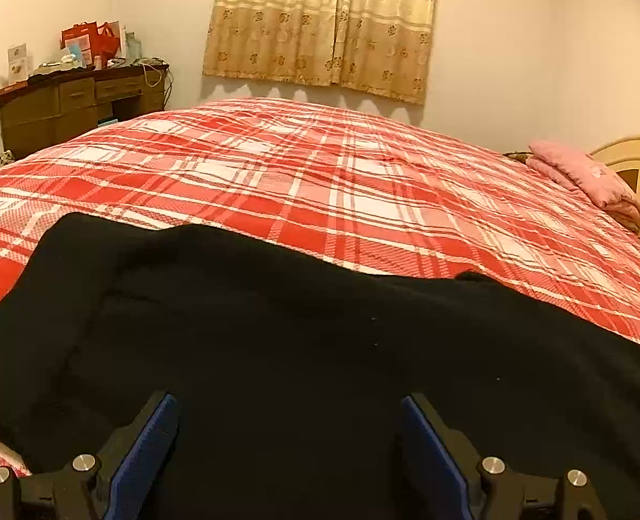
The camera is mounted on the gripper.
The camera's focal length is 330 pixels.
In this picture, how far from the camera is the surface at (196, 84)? 2077 mm
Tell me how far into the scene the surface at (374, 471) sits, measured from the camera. 91 mm
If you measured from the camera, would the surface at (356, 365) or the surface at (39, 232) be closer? the surface at (356, 365)
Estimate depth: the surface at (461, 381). 127 mm
